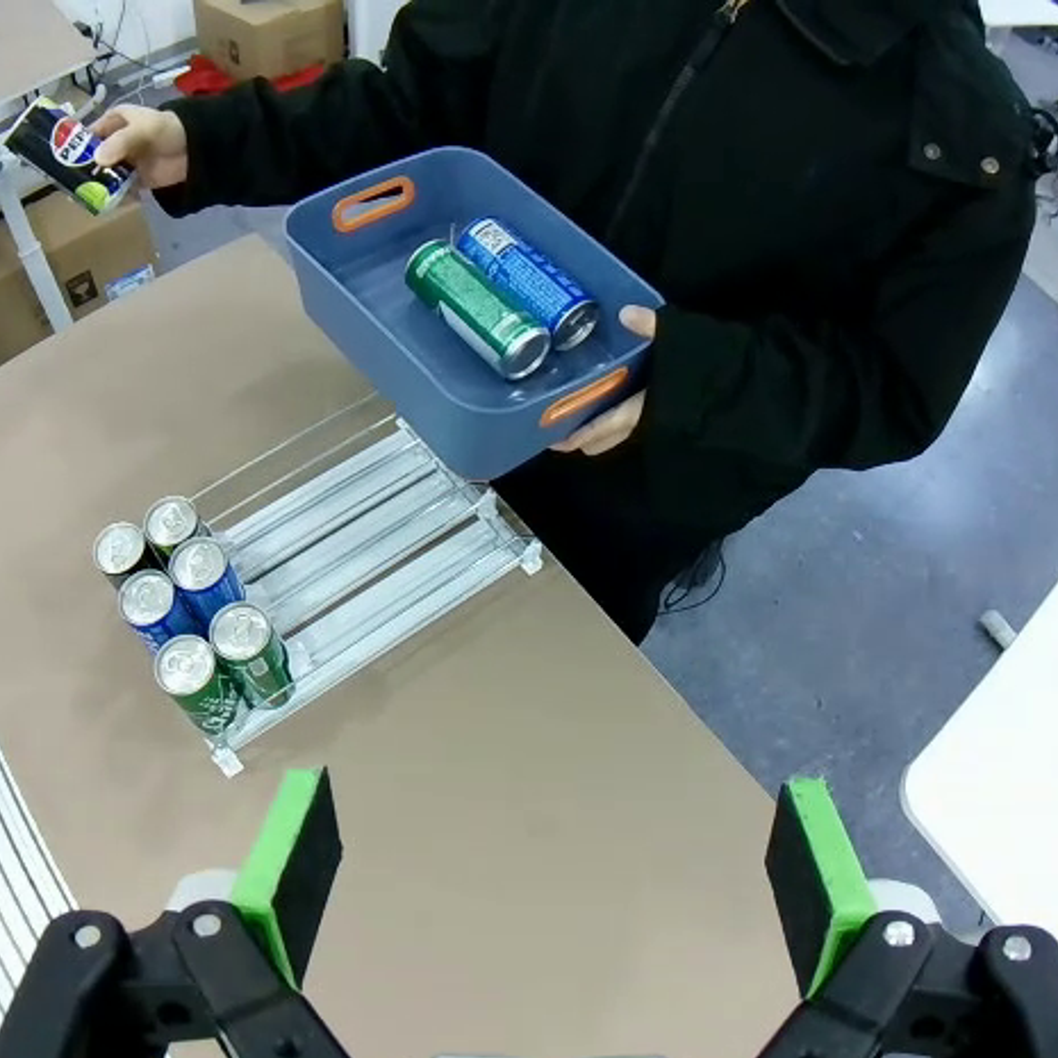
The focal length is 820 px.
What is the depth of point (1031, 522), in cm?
209.5
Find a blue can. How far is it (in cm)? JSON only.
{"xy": [488, 244], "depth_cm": 64.3}
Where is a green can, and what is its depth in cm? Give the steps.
Pixel: (508, 340)
Edges: (457, 331), (494, 291)
Size in the image = √((494 - 457)² + (331 - 291)²) = 54 px
Actual size ≈ 4.3 cm
Depth = focal length · actual size / size in the image = 820 · 4.3 / 54 = 65.3 cm
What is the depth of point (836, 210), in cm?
55.2
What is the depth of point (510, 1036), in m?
0.627
